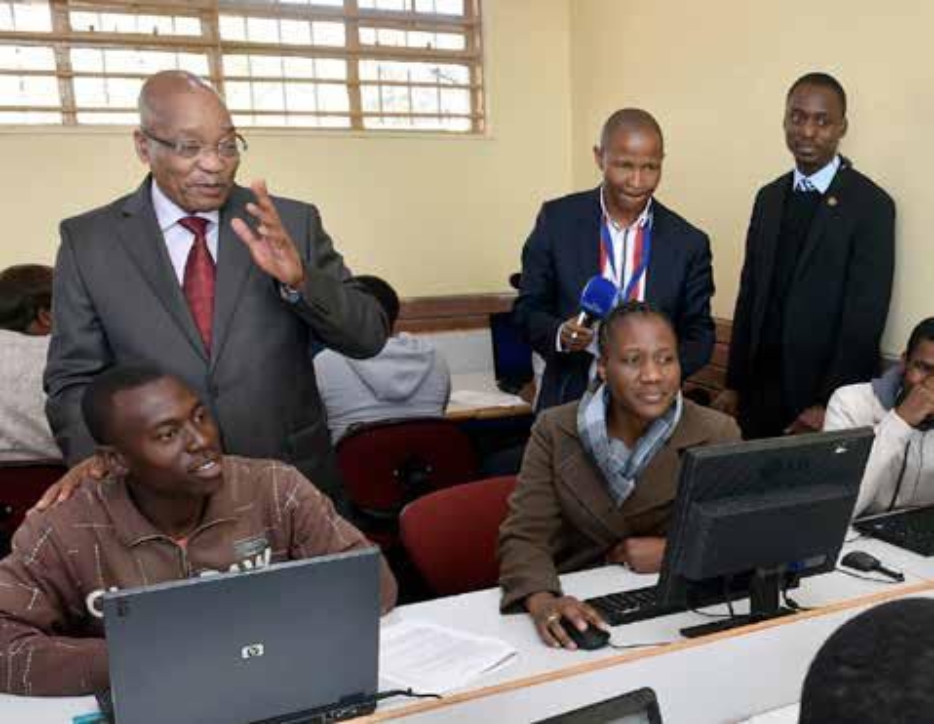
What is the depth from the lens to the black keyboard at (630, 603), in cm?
156.7
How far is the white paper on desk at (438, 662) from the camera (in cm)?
140.6
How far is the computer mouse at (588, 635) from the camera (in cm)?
143.8
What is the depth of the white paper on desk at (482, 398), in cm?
365.2
